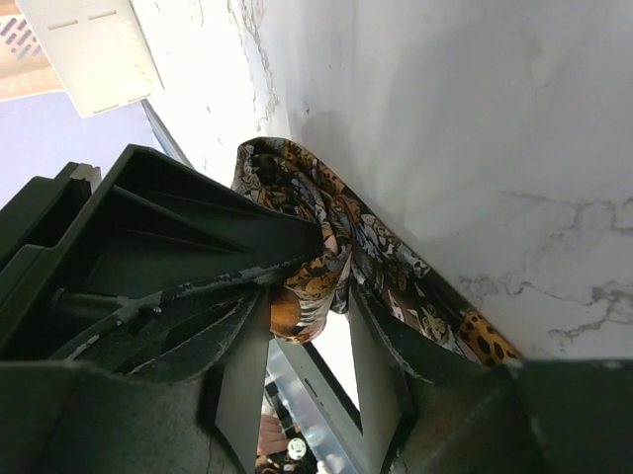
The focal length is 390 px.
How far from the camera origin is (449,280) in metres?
0.115

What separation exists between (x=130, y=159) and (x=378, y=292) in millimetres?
100

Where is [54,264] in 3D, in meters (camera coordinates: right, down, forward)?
(-0.062, 0.006, 0.092)

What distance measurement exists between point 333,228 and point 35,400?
0.122 m

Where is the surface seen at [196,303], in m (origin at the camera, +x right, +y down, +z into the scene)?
(-0.035, 0.019, 0.114)

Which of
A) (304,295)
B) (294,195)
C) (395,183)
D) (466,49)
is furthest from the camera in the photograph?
(294,195)

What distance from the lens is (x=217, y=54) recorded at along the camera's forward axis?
210 millimetres

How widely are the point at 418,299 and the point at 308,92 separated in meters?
0.082

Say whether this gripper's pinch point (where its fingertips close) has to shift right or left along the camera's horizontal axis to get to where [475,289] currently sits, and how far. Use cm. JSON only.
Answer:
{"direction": "right", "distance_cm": 4.6}

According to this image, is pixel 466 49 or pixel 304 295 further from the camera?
pixel 304 295

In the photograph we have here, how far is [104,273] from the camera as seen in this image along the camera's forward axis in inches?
4.39

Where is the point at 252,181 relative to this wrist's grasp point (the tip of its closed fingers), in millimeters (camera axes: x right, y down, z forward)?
(-24, -44, 13)

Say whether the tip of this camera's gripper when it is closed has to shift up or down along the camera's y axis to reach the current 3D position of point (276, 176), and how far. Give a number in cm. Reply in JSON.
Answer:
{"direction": "up", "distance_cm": 4.7}

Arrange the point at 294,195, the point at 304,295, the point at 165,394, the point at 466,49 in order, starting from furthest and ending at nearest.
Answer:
1. the point at 294,195
2. the point at 304,295
3. the point at 466,49
4. the point at 165,394

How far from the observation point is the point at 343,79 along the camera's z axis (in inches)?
4.56

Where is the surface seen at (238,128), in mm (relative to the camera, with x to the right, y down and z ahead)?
(-47, -67, 238)

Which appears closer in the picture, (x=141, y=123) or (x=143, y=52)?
(x=143, y=52)

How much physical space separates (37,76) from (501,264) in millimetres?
629

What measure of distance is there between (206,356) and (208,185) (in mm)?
78

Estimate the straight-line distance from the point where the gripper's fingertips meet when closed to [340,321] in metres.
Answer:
0.089

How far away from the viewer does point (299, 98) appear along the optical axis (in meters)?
0.147

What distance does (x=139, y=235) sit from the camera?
0.411 ft

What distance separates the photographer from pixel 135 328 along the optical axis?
98 mm

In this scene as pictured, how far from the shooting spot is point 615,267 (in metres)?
0.068

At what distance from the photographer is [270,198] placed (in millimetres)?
165

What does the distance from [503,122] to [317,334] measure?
120 millimetres

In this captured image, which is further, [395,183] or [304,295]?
[304,295]
